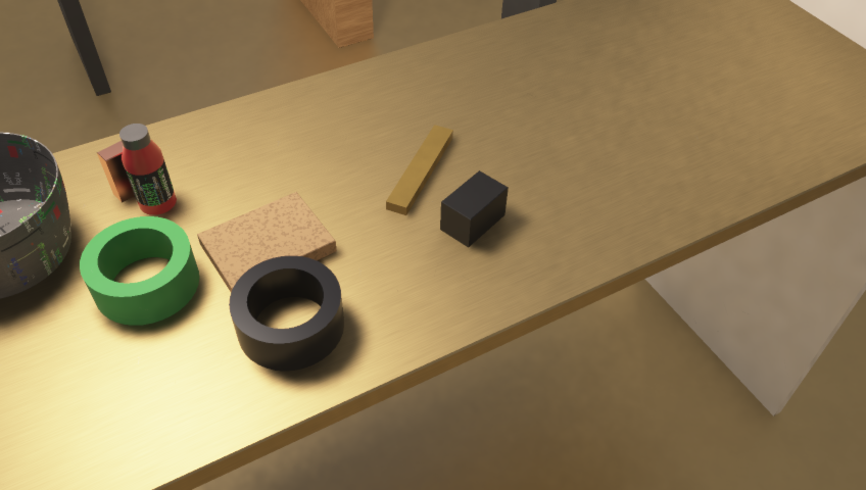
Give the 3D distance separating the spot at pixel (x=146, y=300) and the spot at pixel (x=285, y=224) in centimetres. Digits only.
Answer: 18
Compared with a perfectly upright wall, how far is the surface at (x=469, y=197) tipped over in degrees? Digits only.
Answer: 90
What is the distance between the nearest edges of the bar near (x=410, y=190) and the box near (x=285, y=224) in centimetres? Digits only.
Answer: 8
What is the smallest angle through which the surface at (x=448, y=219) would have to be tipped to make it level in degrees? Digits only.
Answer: 90
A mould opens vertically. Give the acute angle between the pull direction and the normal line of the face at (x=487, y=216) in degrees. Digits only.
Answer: 90
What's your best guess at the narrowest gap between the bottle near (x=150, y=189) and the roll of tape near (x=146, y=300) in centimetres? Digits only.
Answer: 5
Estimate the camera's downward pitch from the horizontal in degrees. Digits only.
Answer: 48
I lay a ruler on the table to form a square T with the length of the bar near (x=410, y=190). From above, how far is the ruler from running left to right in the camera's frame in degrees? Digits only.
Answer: 21
